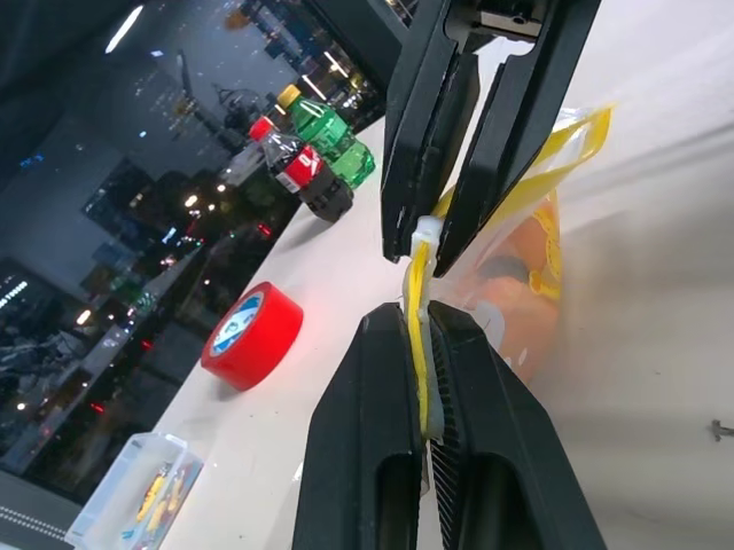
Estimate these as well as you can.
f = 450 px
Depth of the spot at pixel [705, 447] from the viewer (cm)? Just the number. 14
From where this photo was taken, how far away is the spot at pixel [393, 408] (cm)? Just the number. 6
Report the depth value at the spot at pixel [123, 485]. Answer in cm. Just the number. 46
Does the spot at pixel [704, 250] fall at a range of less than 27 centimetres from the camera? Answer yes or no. Yes.
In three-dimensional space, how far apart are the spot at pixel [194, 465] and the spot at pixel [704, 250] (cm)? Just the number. 41
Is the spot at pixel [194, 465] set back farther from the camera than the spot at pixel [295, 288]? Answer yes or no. No.
